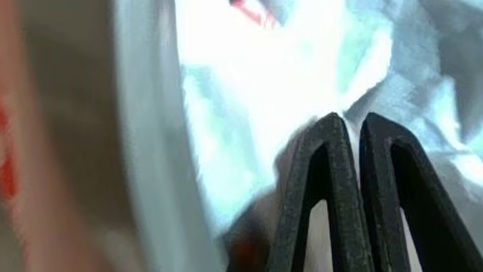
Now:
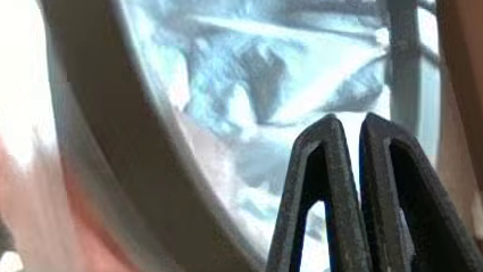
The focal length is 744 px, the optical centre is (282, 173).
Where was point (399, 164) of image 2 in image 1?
on the gripper
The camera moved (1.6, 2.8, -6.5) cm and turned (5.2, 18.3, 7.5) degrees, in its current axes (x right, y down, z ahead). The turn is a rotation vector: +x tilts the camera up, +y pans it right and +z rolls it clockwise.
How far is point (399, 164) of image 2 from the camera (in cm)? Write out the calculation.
Match in image 1: it moves with the camera, so can't triangulate
Depth ~ 11.1 cm
